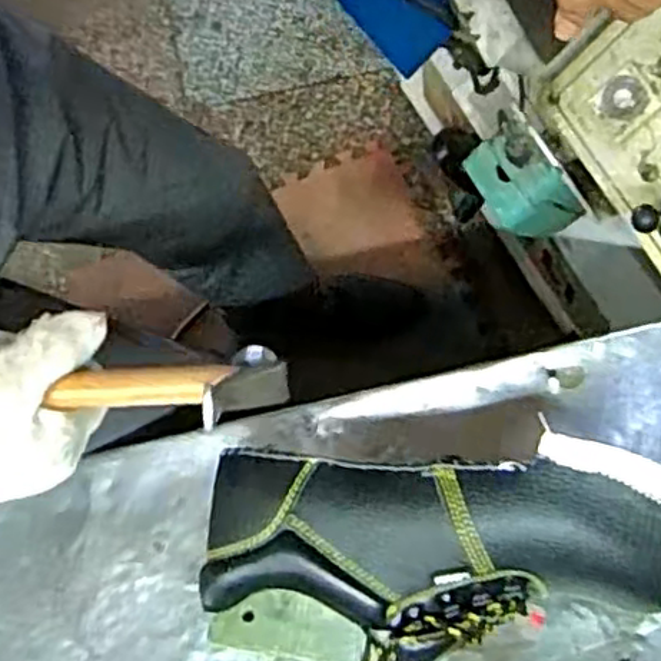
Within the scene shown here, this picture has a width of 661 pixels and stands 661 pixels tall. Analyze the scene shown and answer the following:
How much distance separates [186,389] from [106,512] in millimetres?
167

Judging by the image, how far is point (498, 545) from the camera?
0.450 meters

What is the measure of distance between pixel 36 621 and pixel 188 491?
0.115m

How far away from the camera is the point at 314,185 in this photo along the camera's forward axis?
1423 millimetres

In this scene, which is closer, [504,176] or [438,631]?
[438,631]

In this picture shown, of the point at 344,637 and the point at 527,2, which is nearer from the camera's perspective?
the point at 344,637

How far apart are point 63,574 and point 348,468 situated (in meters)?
0.205

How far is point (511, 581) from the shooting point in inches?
18.19

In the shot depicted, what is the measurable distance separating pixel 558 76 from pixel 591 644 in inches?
18.38

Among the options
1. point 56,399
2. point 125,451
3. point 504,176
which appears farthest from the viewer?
point 504,176

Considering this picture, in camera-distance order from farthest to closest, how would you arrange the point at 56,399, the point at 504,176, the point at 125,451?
the point at 504,176 > the point at 125,451 > the point at 56,399

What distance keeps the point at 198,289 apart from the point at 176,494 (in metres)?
0.459

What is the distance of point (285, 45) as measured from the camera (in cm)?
152.3

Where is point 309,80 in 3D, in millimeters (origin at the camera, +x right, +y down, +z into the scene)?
(-32, -421, 1495)

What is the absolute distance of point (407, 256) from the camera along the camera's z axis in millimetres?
1354

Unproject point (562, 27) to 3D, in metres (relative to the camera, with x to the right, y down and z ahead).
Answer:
(0.155, -0.202, 0.570)

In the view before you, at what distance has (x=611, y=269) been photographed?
1027mm

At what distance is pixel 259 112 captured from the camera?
1485 mm

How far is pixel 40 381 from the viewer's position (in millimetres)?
431

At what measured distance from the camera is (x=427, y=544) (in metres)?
0.464

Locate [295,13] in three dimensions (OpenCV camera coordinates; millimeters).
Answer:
(-57, -547, 1532)

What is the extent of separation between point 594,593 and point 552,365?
156 millimetres
